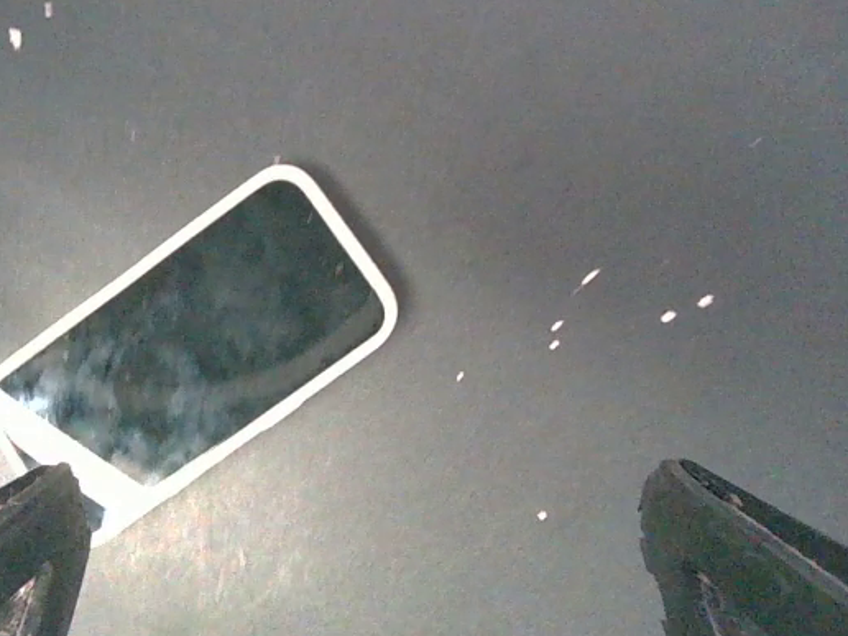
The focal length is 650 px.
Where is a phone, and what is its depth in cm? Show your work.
Position in the image: (262, 301)
Opposite edges: (125, 273), (249, 439)
Size in pixels = √((249 − 125)² + (439 − 273)²) = 207 px
Actual size ≈ 8.0 cm
Depth = focal length × actual size / size in pixels = 650 × 8.0 / 207 = 25.1 cm
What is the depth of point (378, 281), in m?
0.237
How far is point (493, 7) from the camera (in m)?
0.239
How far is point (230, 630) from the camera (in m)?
0.237
